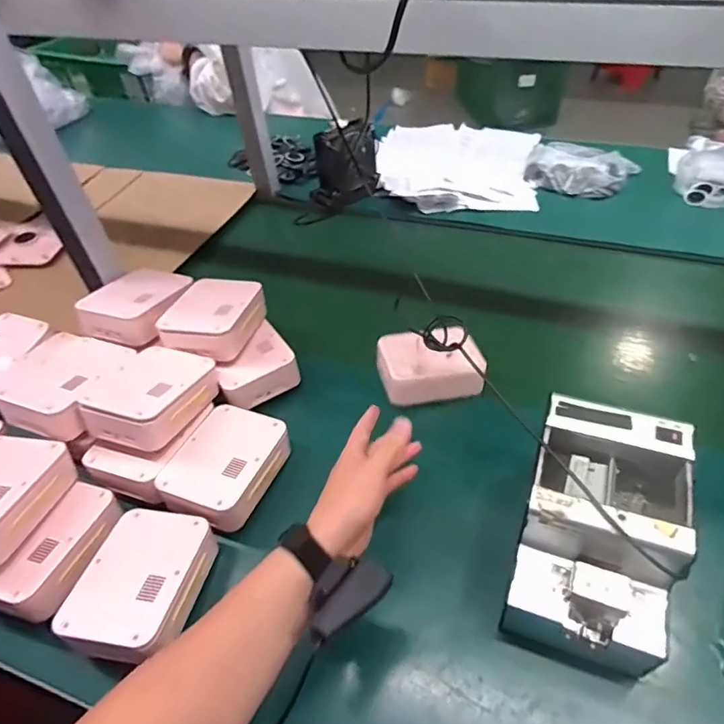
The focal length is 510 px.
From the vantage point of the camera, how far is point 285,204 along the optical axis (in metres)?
1.08

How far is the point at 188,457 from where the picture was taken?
0.59 m

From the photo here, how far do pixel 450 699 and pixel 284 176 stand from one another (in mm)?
962

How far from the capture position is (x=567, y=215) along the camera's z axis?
95.8cm

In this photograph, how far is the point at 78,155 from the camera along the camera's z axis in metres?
1.43

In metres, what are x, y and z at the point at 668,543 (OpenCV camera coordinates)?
(0.229, 0.135, 0.372)

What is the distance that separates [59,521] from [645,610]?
563mm

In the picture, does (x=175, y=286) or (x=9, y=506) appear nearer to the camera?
(x=9, y=506)

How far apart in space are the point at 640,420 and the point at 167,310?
570 millimetres

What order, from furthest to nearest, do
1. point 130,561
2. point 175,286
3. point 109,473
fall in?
point 175,286
point 109,473
point 130,561

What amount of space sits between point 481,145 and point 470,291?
0.41 meters

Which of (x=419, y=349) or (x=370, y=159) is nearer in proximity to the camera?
(x=419, y=349)

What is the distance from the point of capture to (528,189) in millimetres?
1008

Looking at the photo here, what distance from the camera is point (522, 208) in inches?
38.28

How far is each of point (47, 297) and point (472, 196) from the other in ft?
2.64

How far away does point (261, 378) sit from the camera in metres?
0.66

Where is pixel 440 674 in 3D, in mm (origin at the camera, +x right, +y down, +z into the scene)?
(71, 278, 465)

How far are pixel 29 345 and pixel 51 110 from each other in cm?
93.0

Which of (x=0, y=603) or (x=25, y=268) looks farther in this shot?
(x=25, y=268)

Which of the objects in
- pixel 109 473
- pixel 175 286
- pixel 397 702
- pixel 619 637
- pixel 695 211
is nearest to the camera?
pixel 619 637

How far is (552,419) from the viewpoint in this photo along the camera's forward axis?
1.489 feet

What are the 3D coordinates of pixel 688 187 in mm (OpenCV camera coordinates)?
(628, -336, 937)

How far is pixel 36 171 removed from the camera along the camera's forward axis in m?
0.62
